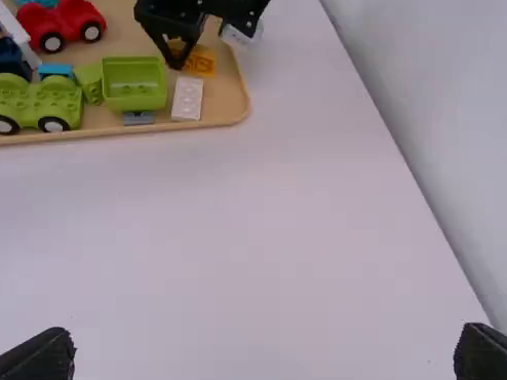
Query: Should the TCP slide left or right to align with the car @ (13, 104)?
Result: Left, as far as I can tell.
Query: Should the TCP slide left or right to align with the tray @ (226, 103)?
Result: Left, as far as I can tell.
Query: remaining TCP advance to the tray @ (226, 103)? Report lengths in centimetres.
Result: 42.6cm forward.
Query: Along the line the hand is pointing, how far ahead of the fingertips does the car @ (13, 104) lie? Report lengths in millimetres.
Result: It's 332mm.
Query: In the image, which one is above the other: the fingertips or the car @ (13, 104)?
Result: In the image, the car @ (13, 104) is above the fingertips.
